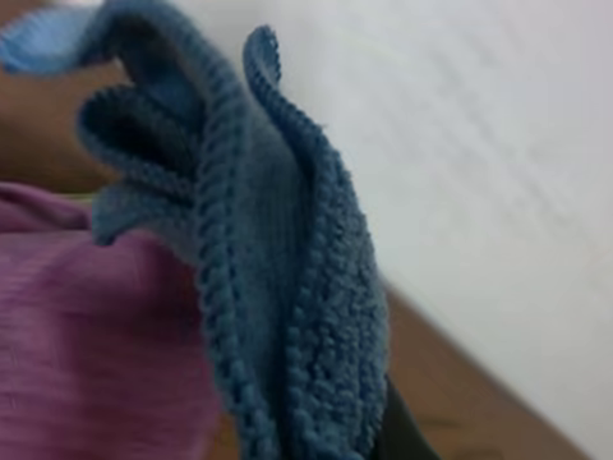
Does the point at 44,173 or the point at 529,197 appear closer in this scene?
the point at 44,173

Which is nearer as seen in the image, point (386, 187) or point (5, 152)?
point (5, 152)

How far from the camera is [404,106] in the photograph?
10.09 inches

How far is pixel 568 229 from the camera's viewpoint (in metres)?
0.29

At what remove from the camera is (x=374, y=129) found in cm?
27.3

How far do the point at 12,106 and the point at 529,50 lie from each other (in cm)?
27.5

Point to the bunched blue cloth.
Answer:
(273, 256)

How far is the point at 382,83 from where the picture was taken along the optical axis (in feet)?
0.82

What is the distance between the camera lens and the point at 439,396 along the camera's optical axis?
383mm

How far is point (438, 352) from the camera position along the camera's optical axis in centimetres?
39.7

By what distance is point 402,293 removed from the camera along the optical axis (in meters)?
0.38

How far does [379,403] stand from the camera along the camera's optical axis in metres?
0.07

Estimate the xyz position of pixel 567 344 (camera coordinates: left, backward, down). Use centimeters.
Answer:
(-26.1, -39.1, 11.4)

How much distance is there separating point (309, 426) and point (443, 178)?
0.26 meters

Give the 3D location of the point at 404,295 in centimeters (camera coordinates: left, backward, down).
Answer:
(-9.2, -38.4, 6.2)

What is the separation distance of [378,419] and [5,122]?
0.24 meters

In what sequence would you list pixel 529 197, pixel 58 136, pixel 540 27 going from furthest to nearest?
pixel 529 197
pixel 58 136
pixel 540 27

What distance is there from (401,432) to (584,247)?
312mm
